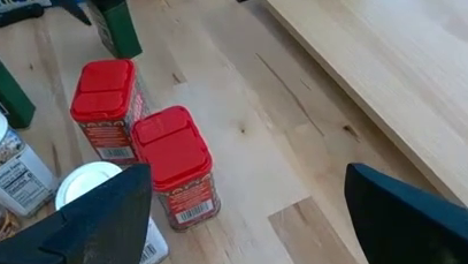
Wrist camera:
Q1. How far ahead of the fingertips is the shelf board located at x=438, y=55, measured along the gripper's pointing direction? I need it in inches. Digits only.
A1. 9.9

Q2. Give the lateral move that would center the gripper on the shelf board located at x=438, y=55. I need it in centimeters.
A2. 19.9 to the right

